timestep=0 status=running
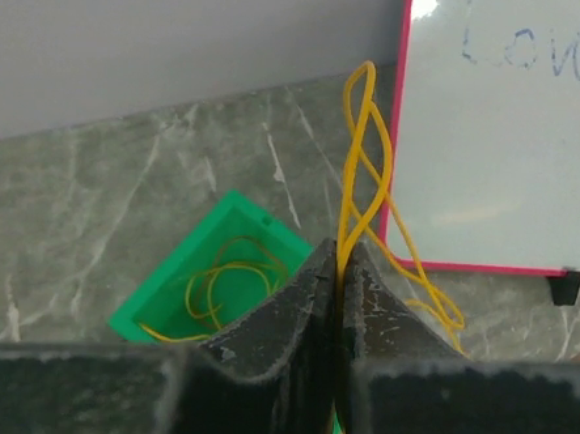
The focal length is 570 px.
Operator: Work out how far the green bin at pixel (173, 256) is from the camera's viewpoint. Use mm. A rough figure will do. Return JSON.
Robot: {"answer_mm": 391}
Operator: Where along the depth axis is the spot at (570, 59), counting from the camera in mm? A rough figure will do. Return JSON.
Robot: {"answer_mm": 409}
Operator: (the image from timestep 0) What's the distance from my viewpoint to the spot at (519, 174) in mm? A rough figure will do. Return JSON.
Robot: {"answer_mm": 440}
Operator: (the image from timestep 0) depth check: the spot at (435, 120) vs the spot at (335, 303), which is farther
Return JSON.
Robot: {"answer": "spot at (435, 120)"}
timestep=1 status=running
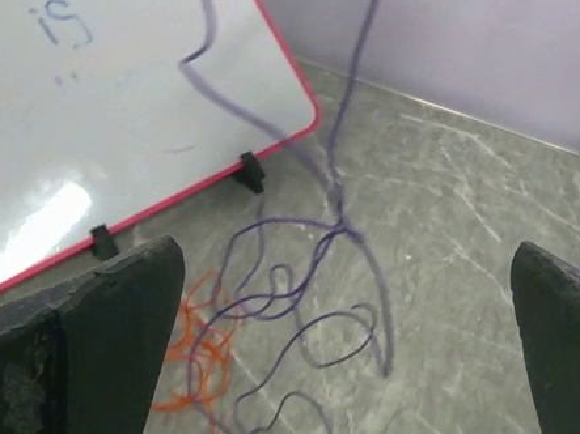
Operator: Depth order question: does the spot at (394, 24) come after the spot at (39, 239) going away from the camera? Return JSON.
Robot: {"answer": true}
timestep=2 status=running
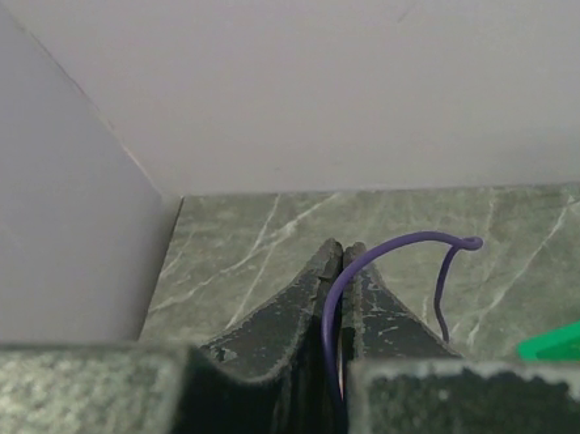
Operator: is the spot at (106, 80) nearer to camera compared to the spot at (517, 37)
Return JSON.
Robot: {"answer": false}
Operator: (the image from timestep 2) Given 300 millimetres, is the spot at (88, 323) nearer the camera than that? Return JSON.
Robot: {"answer": false}
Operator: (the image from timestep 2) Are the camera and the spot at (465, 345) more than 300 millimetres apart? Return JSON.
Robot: {"answer": true}
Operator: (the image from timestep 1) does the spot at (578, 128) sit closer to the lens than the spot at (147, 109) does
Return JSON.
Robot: {"answer": false}
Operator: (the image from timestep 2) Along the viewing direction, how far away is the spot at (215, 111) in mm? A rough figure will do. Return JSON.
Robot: {"answer_mm": 540}
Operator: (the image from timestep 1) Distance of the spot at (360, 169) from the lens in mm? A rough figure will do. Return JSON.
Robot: {"answer_mm": 617}
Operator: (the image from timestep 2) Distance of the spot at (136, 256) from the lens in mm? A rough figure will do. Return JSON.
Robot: {"answer_mm": 631}
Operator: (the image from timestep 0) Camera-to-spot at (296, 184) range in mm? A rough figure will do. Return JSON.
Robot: {"answer_mm": 504}
